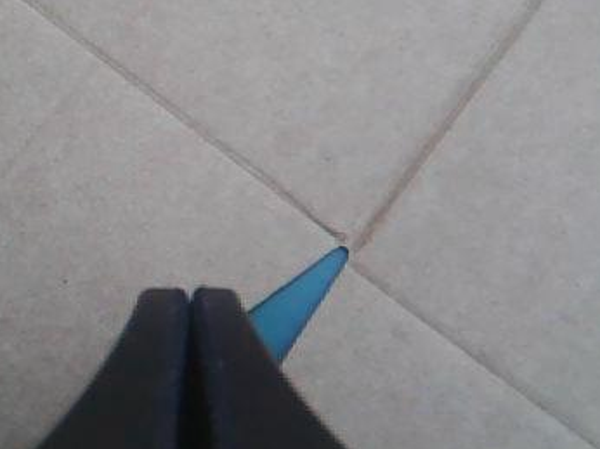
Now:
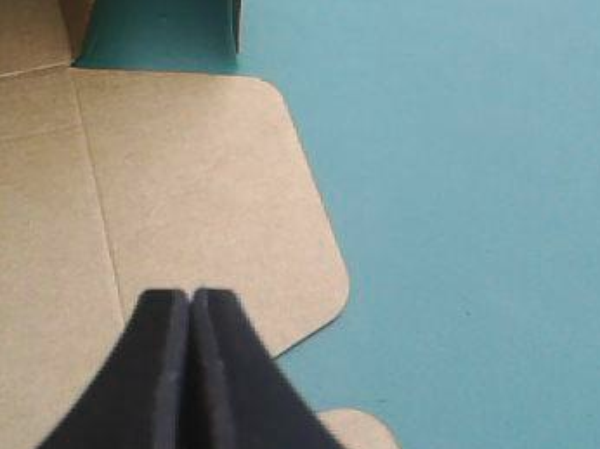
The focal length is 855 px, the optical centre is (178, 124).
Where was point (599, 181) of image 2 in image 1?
out of view
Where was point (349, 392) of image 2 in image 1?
out of view
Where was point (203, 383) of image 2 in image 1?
on the gripper
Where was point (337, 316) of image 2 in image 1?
out of view
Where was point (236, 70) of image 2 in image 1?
out of view
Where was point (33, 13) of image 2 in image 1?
out of view
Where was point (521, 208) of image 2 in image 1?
out of view
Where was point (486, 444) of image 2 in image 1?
out of view
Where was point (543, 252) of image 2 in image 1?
out of view
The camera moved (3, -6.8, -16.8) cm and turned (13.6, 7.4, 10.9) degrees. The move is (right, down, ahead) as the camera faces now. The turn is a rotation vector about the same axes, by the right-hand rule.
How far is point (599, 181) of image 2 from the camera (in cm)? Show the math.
In image 1: out of view, so can't triangulate
Estimated depth ≈ 38.9 cm
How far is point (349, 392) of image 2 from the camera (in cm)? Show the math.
In image 1: out of view, so can't triangulate
Estimated depth ≈ 34.7 cm
